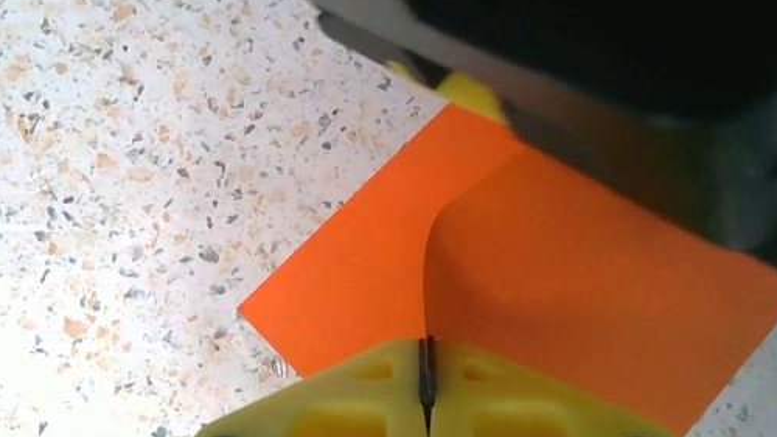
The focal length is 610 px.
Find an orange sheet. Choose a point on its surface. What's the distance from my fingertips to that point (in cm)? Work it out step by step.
Where the fingertips would meet: at (429, 374), depth ≈ 9.3 cm
Orange sheet: at (544, 269), depth ≈ 14.2 cm
Forward = object depth - fingertip depth = 14.2 - 9.3 = 4.9 cm
Right of the fingertips ≈ 2.8 cm
Down from the fingertips ≈ -0.6 cm
Total distance = sqrt(forward^2 + right^2 + down^2) = sqrt(4.9^2 + 2.8^2 + (-0.6)^2) = 5.7 cm
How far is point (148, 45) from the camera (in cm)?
15.1
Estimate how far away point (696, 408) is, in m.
0.142
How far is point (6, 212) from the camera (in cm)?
14.0
